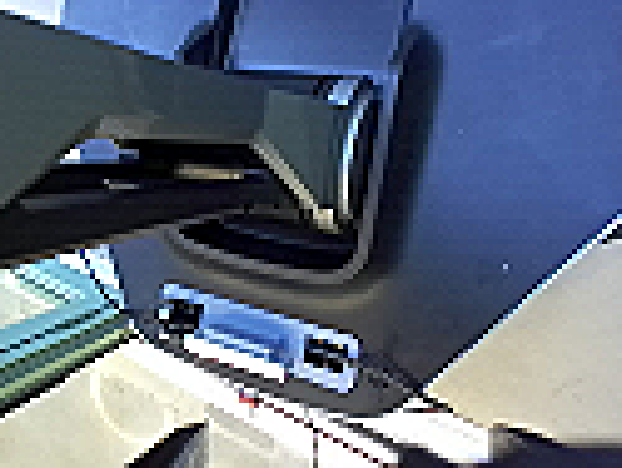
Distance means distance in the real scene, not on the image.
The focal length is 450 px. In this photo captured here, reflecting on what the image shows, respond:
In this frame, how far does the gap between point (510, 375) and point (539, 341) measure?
0.064m

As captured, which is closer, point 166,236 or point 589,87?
point 589,87

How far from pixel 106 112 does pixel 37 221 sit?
0.044 m

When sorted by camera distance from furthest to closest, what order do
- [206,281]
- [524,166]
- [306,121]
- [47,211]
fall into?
1. [206,281]
2. [524,166]
3. [306,121]
4. [47,211]

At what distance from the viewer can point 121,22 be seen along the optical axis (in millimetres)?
506

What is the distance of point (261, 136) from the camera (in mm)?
244

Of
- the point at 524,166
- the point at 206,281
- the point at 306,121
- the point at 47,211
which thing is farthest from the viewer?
the point at 206,281

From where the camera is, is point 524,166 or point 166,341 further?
point 166,341

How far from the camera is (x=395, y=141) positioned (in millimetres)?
379

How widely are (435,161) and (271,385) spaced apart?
26.6cm

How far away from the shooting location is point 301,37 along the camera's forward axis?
43.1 centimetres

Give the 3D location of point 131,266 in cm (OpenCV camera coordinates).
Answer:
(-21.1, 3.8, 51.7)

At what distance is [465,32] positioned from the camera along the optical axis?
1.175 feet

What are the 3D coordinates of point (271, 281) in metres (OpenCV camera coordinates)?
(-0.040, 0.047, 0.439)

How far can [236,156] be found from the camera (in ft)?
0.943

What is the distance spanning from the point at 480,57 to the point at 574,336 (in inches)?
16.67

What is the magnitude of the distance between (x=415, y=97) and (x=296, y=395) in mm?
297

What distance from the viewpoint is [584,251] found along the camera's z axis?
34.3 cm

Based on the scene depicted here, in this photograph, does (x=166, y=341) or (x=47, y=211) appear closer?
(x=47, y=211)

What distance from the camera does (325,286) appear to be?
0.416 metres

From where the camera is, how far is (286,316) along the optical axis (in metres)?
0.437

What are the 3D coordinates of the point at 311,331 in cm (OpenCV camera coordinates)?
(-0.1, 9.2, 42.6)

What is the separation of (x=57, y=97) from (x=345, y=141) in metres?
0.214
